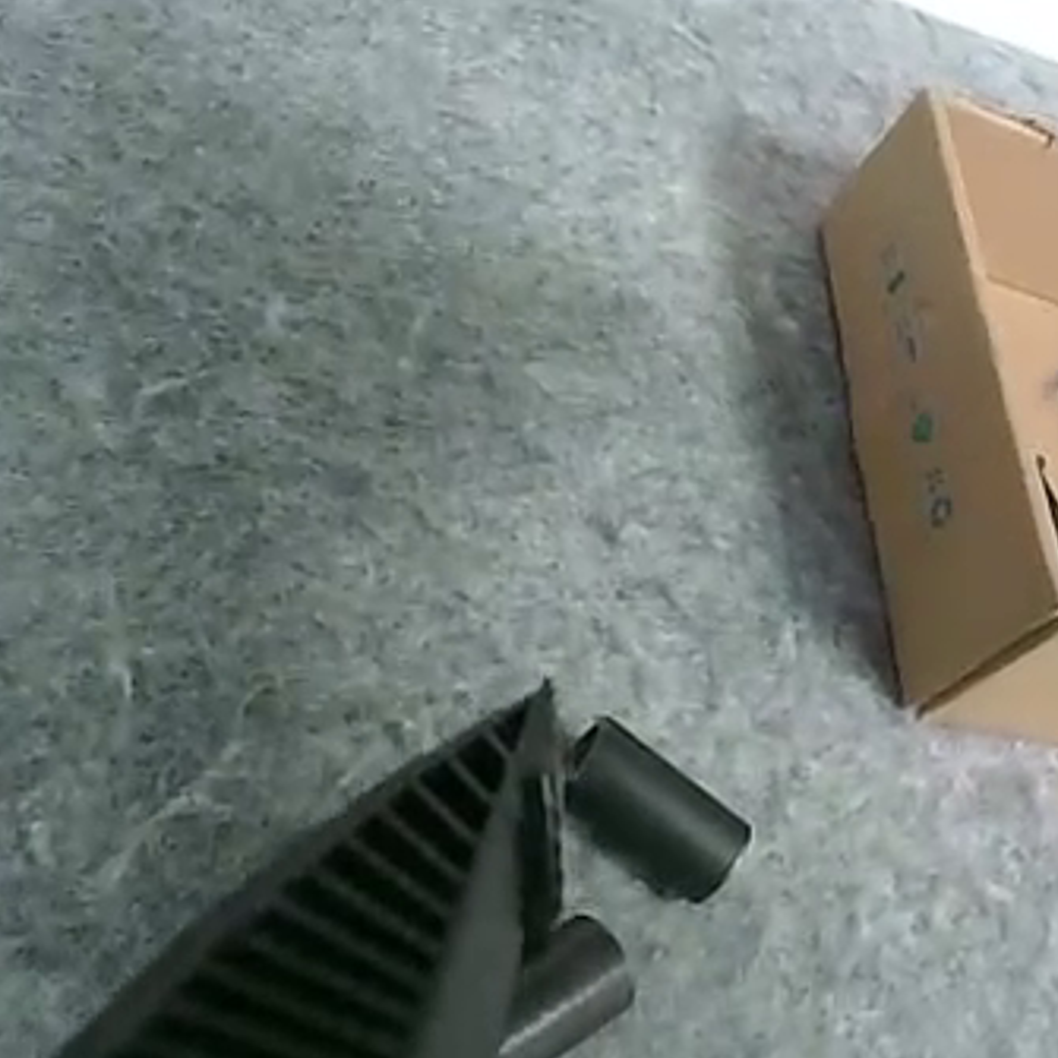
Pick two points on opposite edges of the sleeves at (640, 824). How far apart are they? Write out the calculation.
Real size ≈ 1.9 cm
Edges: (617, 856), (680, 773)
Size in pixels = sqrt((680 - 617)^2 + (856 - 773)^2) = 104 px
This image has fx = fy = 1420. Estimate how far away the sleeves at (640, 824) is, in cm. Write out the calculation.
Distance from the camera = focal length * real size / size in pixels = 1420 * 1.9 / 104 = 25.9 cm
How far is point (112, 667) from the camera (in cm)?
23.4
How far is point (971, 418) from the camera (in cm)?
31.3
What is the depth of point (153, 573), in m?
0.247
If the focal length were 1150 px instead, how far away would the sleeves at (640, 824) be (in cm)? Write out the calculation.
Distance from the camera = focal length * real size / size in pixels = 1150 * 1.9 / 104 = 21.0 cm
